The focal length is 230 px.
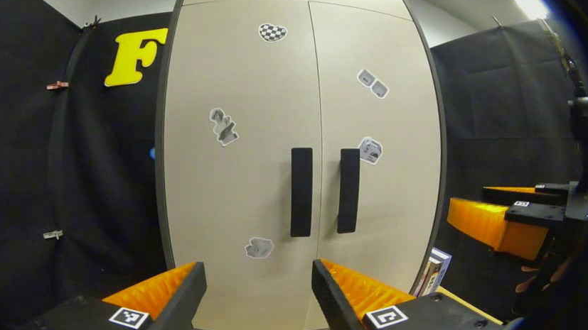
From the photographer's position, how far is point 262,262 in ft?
1.110

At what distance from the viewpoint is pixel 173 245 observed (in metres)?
0.320

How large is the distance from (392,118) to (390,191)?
135mm

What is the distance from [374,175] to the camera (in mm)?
347

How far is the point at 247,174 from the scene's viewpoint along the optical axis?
12.87 inches

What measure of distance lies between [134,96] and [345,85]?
0.821m

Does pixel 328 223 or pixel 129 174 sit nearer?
pixel 328 223

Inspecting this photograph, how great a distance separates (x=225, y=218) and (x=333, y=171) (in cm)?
18.3

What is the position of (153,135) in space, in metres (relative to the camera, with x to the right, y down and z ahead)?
(-0.536, -0.126, 0.745)

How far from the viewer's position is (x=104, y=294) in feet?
2.078

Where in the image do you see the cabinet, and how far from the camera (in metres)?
(245, 197), 0.329 metres

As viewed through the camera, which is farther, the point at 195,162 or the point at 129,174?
the point at 129,174

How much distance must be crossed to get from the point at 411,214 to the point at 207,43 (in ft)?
1.609

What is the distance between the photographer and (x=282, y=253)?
0.342 meters

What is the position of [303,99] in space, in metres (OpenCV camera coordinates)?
(0.016, -0.113, 0.331)

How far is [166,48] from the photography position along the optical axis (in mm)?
307

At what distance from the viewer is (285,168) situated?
333mm

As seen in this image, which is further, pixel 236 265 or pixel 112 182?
pixel 112 182
